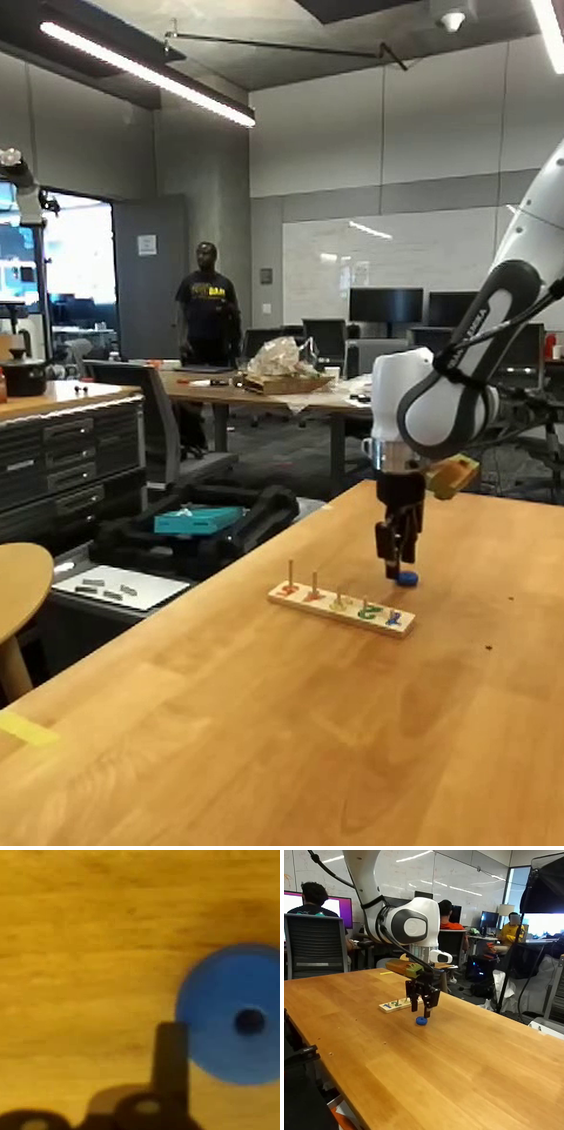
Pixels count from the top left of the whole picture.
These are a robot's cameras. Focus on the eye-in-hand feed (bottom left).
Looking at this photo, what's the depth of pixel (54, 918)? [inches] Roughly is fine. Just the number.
7
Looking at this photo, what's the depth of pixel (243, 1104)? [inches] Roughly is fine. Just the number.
8
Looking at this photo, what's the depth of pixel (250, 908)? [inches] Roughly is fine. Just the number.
7
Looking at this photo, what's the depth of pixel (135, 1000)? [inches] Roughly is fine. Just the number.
8
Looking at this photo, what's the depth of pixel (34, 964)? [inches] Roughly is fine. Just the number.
8
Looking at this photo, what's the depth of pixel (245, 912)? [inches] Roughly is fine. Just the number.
7
